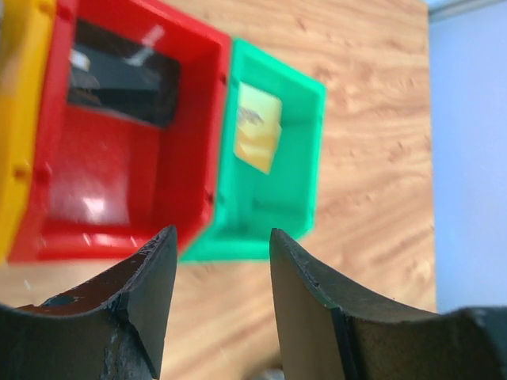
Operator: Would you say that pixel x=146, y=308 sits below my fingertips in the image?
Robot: yes
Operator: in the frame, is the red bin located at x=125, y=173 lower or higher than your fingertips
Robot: higher
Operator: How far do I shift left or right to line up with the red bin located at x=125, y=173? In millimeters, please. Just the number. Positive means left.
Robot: 84
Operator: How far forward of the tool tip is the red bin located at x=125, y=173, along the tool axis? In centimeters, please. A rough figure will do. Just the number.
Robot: 11
